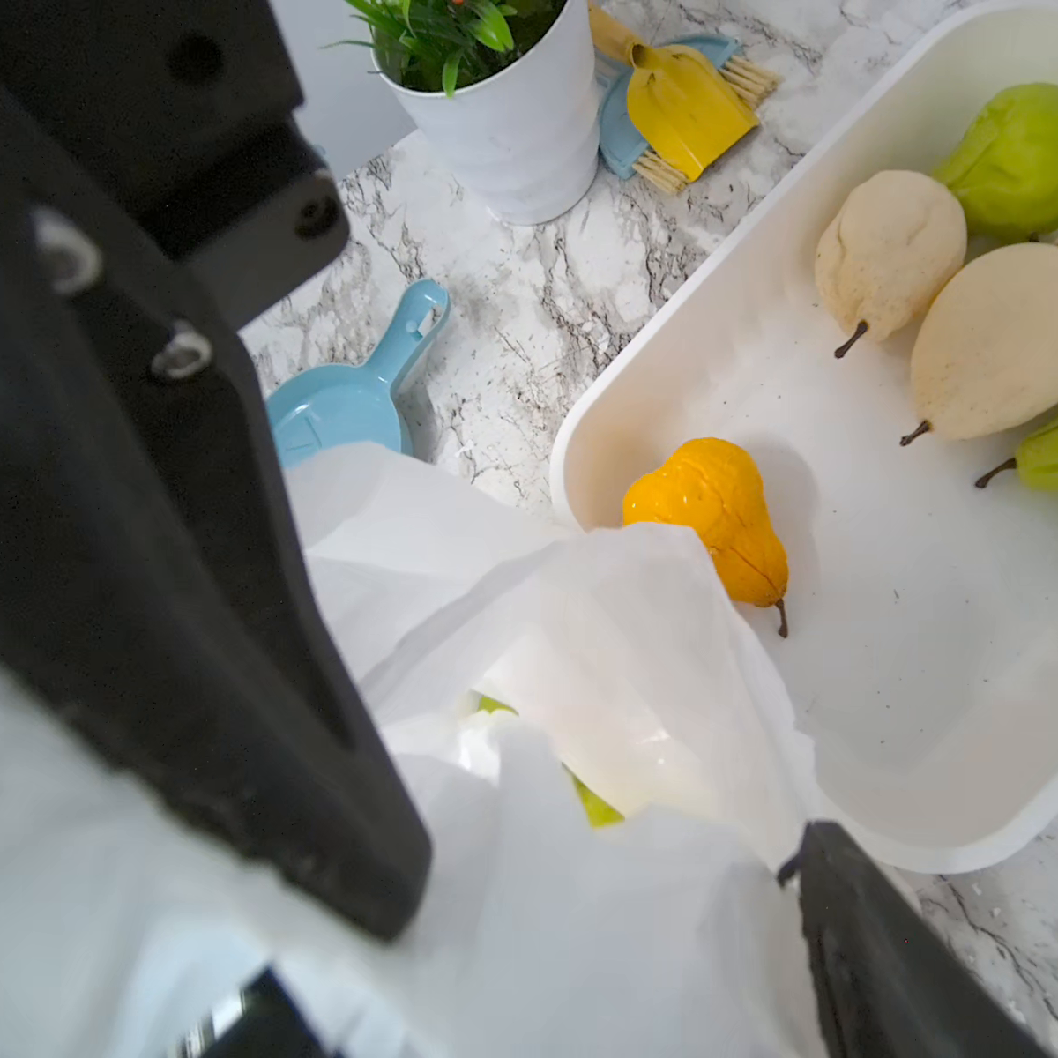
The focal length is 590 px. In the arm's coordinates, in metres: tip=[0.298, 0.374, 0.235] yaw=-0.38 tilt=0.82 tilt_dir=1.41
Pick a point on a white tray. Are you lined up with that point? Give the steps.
White tray: at (987, 733)
Where the gripper would land if it went straight down: (700, 781)
Error right in the image: about 0.133 m
Error up in the image: about 0.022 m
Image right, in the arm's axes = (cos(yaw), sin(yaw)) = (cos(-0.38), sin(-0.38)) = (0.929, -0.371)
Image up, in the arm's axes = (-sin(yaw), cos(yaw)) = (0.371, 0.929)
Move = error right * image right + error up * image up = 0.133 * (0.929, -0.371) + 0.022 * (0.371, 0.929) = (0.132, -0.029) m
New position = tip + move = (0.298, 0.374) + (0.132, -0.029) = (0.430, 0.345) m
Distance to move = sqrt(0.132^2 + (-0.029)^2) = 0.135 m
Lined up (within 0.02 m)? 0.135 >= 0.02, so no
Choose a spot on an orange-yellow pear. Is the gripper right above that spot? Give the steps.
Orange-yellow pear: at (713, 513)
Where the gripper would land if it went straight down: (700, 781)
Error right in the image: about 0.015 m
Error up in the image: about 0.110 m
Image right, in the arm's axes = (cos(yaw), sin(yaw)) = (cos(-0.38), sin(-0.38)) = (0.929, -0.371)
Image up, in the arm's axes = (-sin(yaw), cos(yaw)) = (0.371, 0.929)
Move = error right * image right + error up * image up = 0.015 * (0.929, -0.371) + 0.110 * (0.371, 0.929) = (0.055, 0.097) m
New position = tip + move = (0.298, 0.374) + (0.055, 0.097) = (0.353, 0.471) m
Distance to move = sqrt(0.055^2 + 0.097^2) = 0.112 m
Lined up (within 0.02 m)? 0.112 >= 0.02, so no
